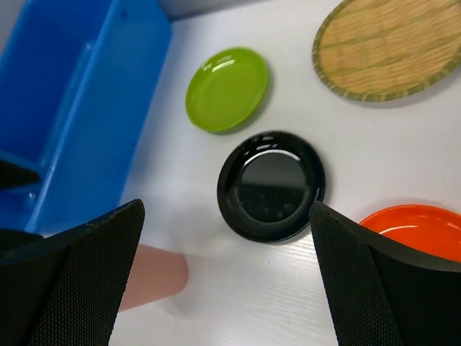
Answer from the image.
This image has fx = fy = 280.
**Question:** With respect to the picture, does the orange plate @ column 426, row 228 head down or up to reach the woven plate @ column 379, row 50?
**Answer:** Up.

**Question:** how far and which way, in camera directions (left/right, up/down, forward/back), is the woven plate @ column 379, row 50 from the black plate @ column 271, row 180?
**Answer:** Right: 13.7 cm, up: 16.7 cm and back: 2.0 cm.

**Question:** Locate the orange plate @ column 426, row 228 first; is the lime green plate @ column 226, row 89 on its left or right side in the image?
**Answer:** Left.

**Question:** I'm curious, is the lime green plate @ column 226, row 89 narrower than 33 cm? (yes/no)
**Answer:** Yes.

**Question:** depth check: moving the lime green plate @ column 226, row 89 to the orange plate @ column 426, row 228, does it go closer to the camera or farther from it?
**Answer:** Closer.

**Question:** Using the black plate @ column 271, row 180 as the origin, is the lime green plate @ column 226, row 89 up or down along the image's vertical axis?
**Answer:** Up.

